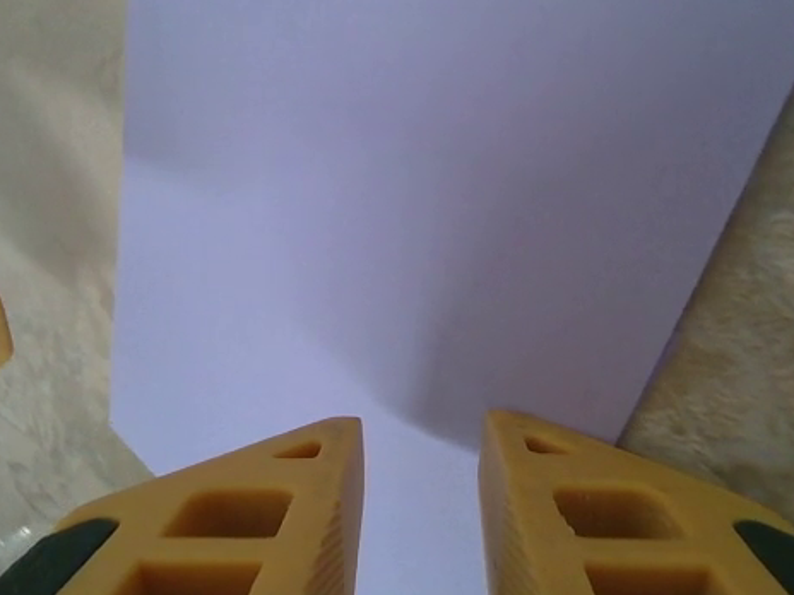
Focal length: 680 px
Is the gripper pointing at the paper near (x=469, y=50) tightly enough, meaning within 3 cm?
no
Report the distance the paper lies ahead of the fingertips along the gripper's heading. Tell me briefly.
The paper: 1.1 cm.
